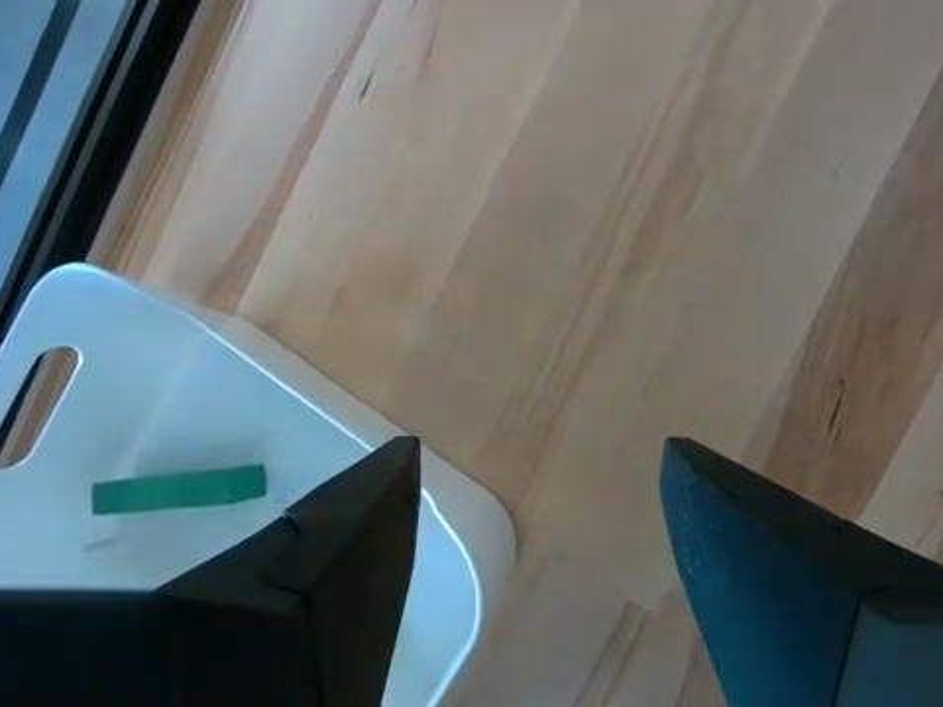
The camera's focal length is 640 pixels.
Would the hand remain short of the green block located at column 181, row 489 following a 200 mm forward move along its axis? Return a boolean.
False
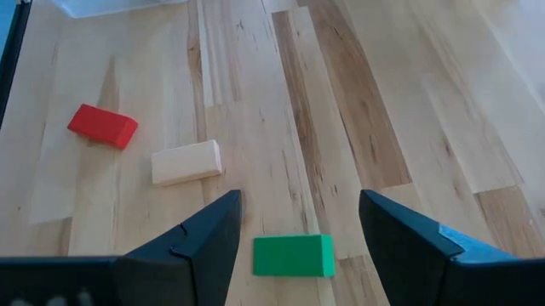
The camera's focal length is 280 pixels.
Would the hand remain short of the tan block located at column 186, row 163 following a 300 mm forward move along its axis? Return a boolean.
False
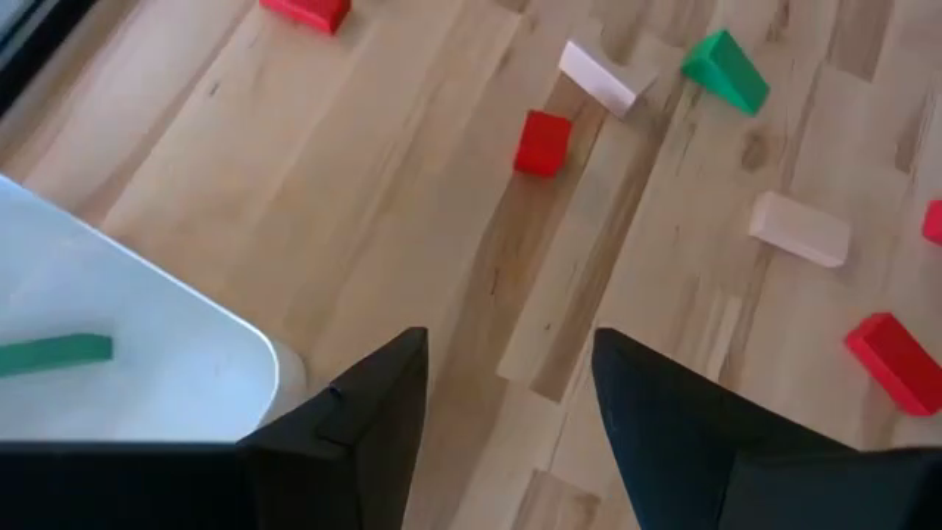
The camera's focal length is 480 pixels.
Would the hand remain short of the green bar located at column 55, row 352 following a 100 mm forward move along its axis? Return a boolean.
True
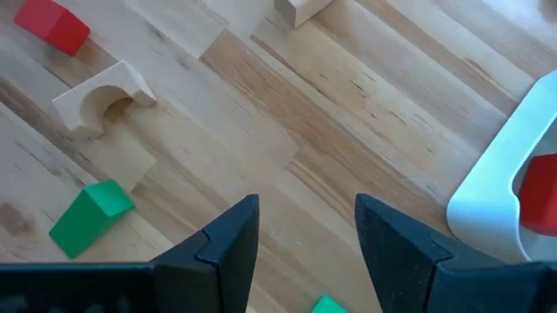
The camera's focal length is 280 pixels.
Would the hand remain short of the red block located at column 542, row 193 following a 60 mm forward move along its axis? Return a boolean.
True
